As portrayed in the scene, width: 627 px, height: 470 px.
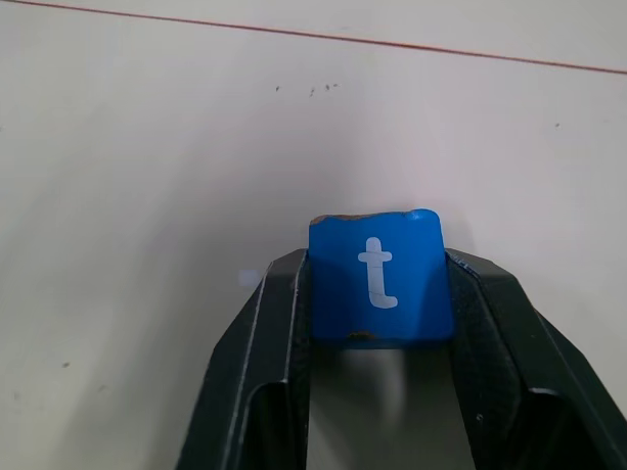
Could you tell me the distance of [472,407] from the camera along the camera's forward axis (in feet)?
0.245

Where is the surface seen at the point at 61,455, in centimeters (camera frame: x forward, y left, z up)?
(8.3, 5.4, -4.7)

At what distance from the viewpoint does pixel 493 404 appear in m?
0.066

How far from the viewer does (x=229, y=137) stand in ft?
0.423

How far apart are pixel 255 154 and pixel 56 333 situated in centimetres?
7.3

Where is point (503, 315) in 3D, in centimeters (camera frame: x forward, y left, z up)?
(6.8, -3.2, -1.4)

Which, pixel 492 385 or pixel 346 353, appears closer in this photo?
pixel 492 385

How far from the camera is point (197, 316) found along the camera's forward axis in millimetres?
99

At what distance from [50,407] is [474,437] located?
0.090m

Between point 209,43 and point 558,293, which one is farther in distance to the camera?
point 209,43

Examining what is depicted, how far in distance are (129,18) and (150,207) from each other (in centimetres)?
9.6

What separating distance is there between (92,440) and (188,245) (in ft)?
0.165

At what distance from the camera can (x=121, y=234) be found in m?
0.111

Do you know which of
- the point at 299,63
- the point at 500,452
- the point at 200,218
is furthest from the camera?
the point at 299,63

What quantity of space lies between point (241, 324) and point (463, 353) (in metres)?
0.044

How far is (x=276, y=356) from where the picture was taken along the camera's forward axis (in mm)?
63

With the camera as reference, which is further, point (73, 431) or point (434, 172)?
point (434, 172)

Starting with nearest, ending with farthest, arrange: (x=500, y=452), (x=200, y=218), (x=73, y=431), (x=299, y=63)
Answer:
1. (x=500, y=452)
2. (x=73, y=431)
3. (x=200, y=218)
4. (x=299, y=63)

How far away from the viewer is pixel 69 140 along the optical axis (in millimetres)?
128

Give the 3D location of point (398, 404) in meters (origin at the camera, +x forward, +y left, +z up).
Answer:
(0.090, -0.019, -0.038)

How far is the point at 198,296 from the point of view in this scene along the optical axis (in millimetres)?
101

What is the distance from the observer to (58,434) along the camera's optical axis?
0.280 ft
